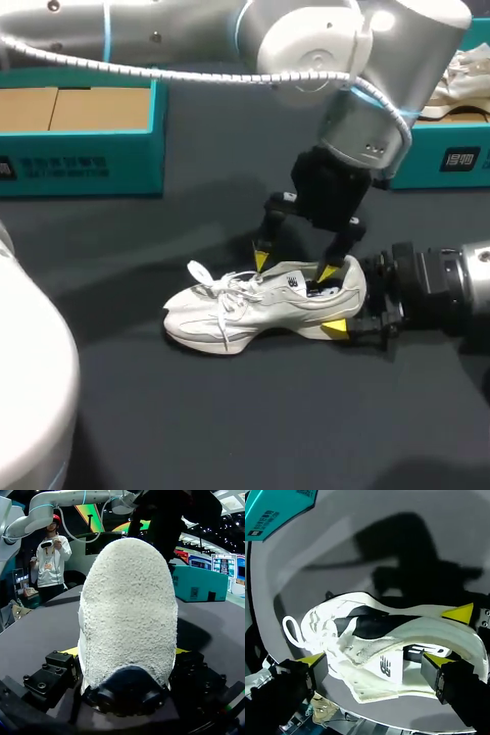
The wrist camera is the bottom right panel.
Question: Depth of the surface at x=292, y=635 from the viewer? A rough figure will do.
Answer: Roughly 0.37 m.

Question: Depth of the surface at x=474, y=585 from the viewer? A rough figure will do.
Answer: Roughly 0.13 m.

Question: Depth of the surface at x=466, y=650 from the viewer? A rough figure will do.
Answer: Roughly 0.08 m.

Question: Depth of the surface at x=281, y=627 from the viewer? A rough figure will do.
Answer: Roughly 0.39 m.

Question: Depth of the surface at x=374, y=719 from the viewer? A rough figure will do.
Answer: Roughly 0.33 m.

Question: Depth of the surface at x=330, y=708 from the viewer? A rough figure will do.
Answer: Roughly 1.33 m.

